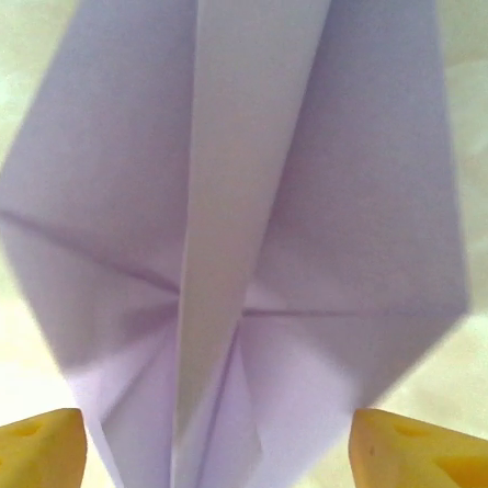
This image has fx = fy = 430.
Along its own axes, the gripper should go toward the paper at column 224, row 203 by 0 centimetres to the right and 4 centimetres up.
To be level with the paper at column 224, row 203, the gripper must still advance 4 centimetres.
